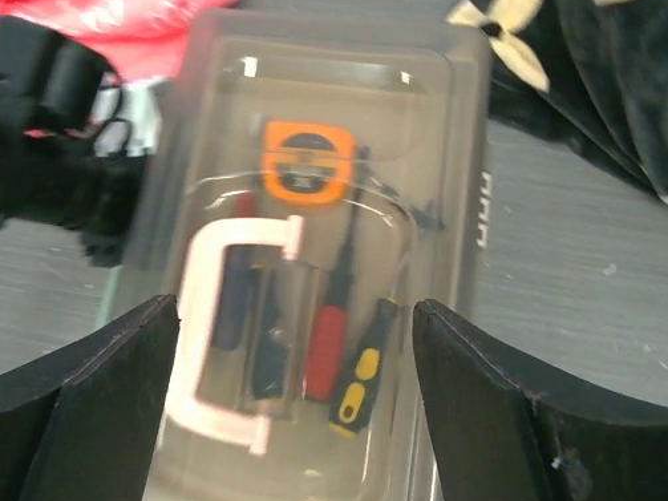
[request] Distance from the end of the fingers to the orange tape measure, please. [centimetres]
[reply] 17.3 centimeters away.
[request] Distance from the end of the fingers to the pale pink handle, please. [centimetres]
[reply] 13.3 centimeters away.
